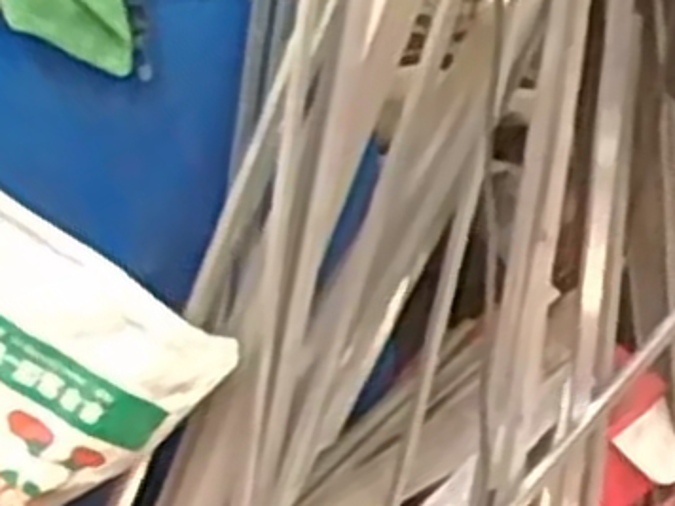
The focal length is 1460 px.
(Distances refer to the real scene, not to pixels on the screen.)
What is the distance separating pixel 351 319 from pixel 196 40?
0.362 metres

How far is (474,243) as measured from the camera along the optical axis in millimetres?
1736

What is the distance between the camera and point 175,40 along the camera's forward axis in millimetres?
1533

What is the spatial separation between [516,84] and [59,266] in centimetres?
56.8

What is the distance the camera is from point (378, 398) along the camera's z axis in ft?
5.748

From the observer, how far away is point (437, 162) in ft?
5.430

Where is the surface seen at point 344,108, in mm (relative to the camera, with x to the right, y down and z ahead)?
(7, -150, 1554)

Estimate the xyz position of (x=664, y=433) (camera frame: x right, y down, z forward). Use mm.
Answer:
(374, 206, 1648)

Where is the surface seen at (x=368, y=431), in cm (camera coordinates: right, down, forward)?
(3.8, 21.5, 174.2)

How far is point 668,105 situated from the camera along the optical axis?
1630 mm

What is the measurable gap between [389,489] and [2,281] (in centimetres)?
55.4

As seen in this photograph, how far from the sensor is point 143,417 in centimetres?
140.0

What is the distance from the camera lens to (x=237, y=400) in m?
1.557

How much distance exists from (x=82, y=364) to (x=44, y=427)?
70 millimetres

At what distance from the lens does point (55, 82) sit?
5.004 feet

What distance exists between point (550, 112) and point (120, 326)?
0.529 meters

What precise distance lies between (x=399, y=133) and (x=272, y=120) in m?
0.163

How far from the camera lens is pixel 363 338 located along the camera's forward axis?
170.0 centimetres
